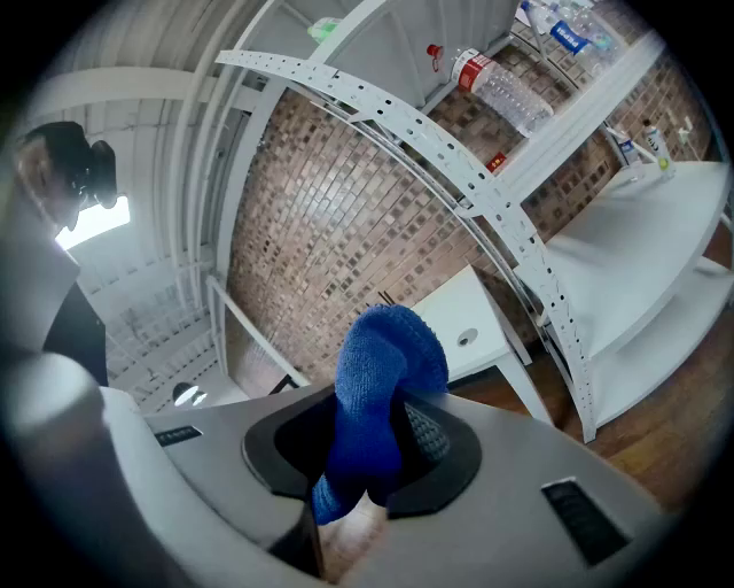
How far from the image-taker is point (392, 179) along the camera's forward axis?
0.841 meters

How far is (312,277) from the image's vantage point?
1360mm

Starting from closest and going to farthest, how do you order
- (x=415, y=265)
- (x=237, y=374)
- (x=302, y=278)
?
(x=415, y=265), (x=302, y=278), (x=237, y=374)

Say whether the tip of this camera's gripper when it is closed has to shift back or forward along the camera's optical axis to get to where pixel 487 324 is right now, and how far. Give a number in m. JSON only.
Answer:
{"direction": "forward", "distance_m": 0.331}

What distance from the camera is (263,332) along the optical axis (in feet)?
7.086

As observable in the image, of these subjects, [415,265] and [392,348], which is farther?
[415,265]

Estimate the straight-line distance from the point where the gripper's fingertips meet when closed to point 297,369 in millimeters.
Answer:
2524

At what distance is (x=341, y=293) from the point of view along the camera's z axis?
4.304 feet

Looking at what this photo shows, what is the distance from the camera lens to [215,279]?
192.4 cm

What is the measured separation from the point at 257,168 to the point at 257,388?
5.082m

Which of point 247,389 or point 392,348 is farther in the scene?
point 247,389

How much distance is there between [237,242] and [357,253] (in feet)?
4.806

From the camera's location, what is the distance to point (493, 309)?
48.0 cm

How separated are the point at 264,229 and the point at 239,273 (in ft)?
2.848

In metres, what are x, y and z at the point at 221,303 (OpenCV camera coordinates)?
(-2.530, 0.192, 2.482)

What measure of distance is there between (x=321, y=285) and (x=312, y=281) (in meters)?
0.095

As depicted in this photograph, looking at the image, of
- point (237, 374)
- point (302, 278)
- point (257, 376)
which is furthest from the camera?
point (237, 374)

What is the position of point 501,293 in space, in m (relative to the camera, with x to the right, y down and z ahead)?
(0.769, 0.004, 0.854)

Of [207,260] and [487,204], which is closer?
[487,204]

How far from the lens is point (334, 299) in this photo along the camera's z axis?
1.363 m

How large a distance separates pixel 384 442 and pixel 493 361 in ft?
1.502

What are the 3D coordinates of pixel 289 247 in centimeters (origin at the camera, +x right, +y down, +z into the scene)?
(-64.2, -37.0, 132.7)

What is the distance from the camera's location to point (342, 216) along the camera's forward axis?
1.043m

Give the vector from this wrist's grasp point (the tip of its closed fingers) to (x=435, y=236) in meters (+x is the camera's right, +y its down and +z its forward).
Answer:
(0.374, -0.363, 0.781)

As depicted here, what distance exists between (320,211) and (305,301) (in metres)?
0.797

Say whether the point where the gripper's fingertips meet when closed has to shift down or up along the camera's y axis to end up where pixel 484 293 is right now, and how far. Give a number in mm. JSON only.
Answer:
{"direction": "up", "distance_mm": 50}

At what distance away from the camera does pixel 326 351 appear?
5.677 feet
